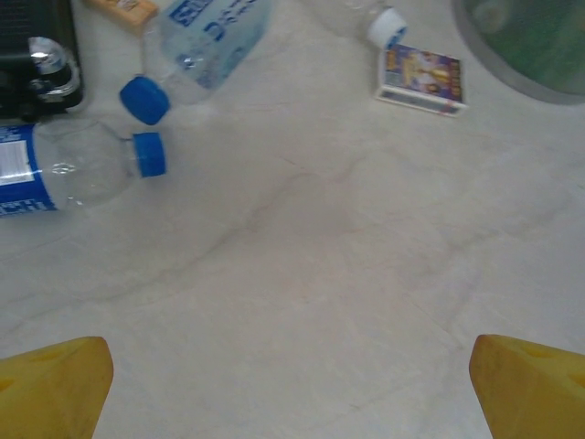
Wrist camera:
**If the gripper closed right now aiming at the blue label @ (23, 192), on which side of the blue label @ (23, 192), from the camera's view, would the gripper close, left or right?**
right

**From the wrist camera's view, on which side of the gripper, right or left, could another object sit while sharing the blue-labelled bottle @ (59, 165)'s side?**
left

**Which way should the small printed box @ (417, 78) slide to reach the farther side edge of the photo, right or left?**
left

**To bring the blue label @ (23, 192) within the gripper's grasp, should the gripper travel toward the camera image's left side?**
yes

